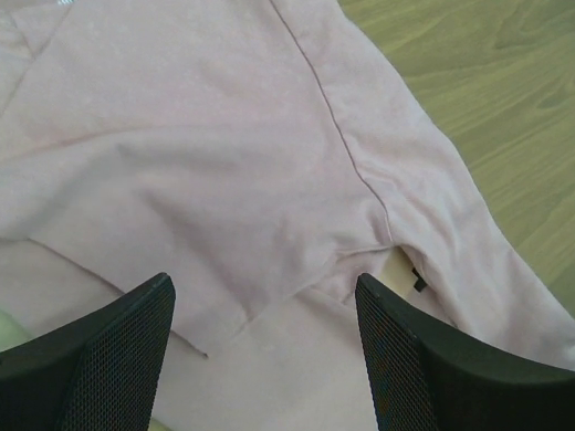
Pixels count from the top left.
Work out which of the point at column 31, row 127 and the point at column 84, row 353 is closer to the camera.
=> The point at column 84, row 353.
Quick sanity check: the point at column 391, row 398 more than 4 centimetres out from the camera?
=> Yes.
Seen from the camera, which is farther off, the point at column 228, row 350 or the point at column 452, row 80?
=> The point at column 452, row 80.
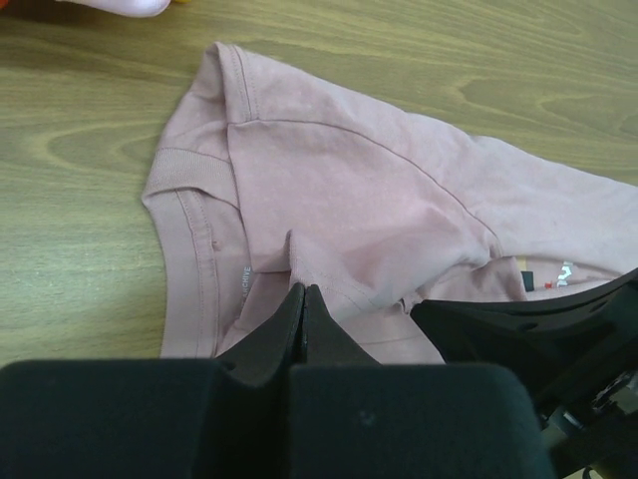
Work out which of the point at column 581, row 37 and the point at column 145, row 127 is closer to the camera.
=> The point at column 145, row 127.
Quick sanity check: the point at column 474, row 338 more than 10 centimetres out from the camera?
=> Yes.
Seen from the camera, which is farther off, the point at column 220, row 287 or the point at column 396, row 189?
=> The point at column 396, row 189.
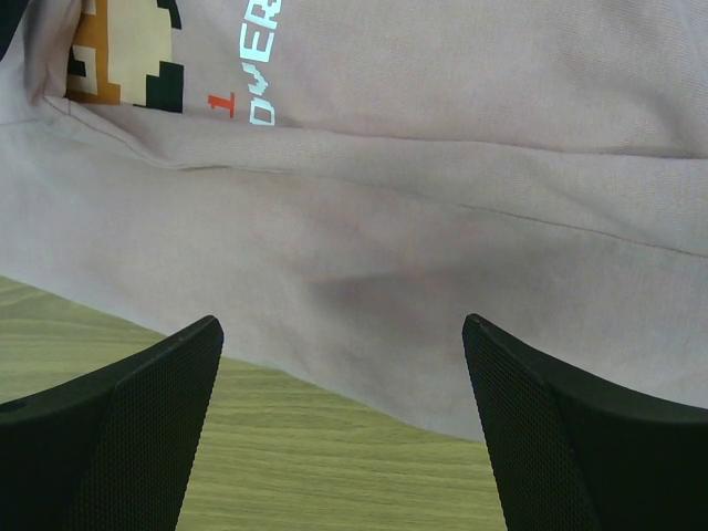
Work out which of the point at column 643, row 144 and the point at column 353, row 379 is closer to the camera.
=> The point at column 643, row 144.
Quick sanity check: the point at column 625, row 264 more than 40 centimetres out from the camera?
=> No.
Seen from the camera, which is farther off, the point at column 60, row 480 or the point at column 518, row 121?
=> The point at column 518, row 121.
